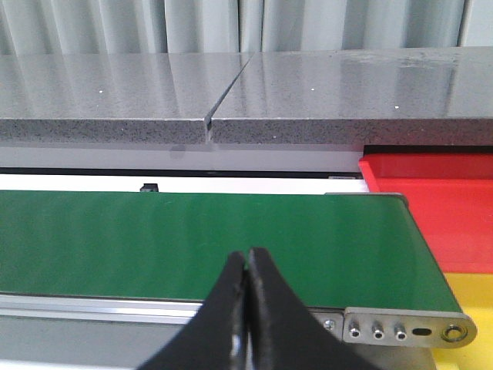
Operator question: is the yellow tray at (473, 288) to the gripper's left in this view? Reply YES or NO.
NO
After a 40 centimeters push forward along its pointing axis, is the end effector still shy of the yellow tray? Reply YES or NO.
NO
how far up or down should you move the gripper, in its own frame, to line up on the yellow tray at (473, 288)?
down 13.7 centimeters
